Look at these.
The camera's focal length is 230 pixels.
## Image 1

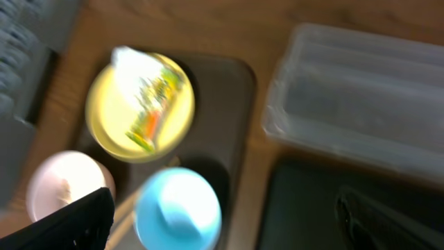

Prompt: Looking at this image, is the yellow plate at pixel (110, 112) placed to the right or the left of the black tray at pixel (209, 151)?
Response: Left.

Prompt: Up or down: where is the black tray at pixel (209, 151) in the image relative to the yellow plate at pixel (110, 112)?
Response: Down.

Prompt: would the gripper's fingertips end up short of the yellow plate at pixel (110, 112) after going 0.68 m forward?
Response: Nope.

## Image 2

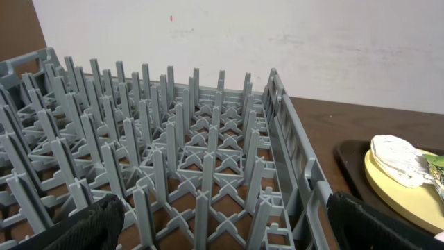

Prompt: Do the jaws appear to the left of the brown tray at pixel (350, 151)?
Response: Yep.

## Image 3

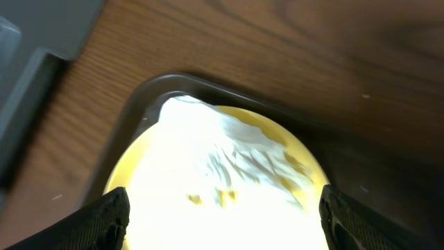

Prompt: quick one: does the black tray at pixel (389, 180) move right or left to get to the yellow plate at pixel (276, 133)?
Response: Left.

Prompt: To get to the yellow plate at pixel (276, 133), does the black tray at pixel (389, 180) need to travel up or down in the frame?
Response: Up.

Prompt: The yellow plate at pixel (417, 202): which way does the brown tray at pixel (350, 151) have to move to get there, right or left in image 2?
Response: Right.

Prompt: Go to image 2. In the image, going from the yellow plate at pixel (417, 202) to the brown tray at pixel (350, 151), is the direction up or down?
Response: Up.

